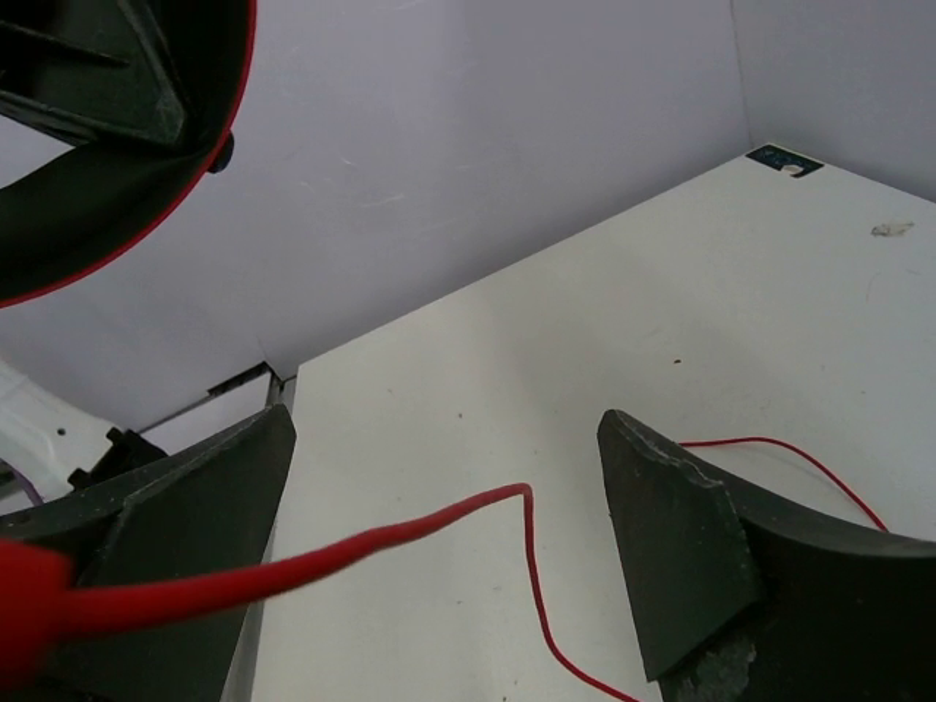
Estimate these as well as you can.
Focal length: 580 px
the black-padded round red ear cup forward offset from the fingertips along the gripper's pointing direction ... 2.3 inches
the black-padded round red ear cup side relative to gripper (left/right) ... left
